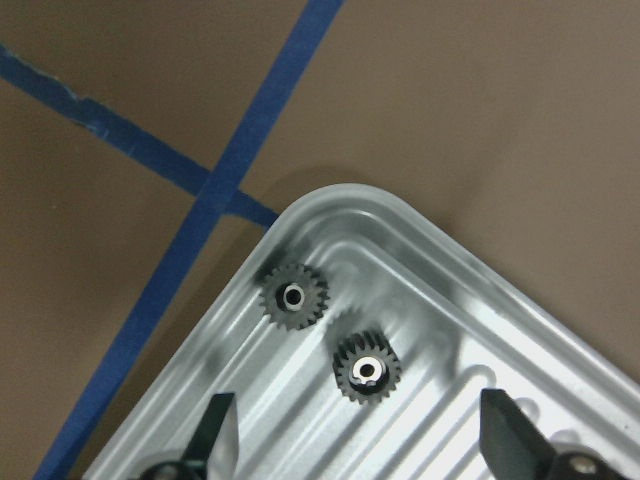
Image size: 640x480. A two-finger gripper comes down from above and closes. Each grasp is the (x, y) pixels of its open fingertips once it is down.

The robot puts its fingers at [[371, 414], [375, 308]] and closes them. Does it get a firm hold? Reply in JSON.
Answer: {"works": true}

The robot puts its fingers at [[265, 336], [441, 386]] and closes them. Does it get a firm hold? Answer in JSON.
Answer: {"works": false, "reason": "blocked"}

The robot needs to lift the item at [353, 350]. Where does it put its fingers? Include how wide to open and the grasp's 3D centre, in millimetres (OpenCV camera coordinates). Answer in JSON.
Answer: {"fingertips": [[303, 380], [427, 344]], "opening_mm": 44, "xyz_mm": [15, 42, 161]}

